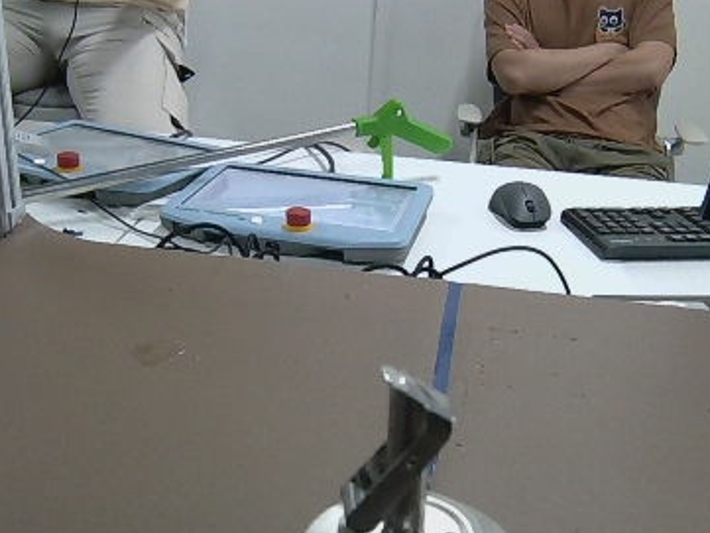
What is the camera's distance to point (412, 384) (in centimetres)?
18.0

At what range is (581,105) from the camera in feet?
7.018

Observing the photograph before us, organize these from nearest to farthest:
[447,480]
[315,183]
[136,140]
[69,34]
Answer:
[447,480]
[315,183]
[136,140]
[69,34]

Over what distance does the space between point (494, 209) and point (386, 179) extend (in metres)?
0.148

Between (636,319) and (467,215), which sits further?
(467,215)

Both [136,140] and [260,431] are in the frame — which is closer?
[260,431]

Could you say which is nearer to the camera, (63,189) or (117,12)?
(63,189)

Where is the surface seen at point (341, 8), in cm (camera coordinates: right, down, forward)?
(-3.8, -70.0, 252.0)

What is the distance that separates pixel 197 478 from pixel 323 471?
0.226 feet

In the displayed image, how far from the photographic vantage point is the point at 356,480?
19.4 cm

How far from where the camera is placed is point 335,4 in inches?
99.10

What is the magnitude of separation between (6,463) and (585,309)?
44.0cm

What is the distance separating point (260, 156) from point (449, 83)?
4.509 feet

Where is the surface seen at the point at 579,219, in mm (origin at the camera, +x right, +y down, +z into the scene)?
(284, -59, 1163)

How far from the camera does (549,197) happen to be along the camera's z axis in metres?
1.273

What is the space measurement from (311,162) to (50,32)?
739 millimetres

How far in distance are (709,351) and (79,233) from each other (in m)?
0.698

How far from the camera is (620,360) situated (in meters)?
0.639

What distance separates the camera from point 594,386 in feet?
1.984

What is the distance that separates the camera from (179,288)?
700mm

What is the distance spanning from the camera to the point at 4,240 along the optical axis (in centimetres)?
75.3

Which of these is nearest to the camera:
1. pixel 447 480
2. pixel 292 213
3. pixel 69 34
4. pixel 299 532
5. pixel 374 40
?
pixel 299 532

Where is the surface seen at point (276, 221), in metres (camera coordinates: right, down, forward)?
(-0.090, -0.052, 1.047)
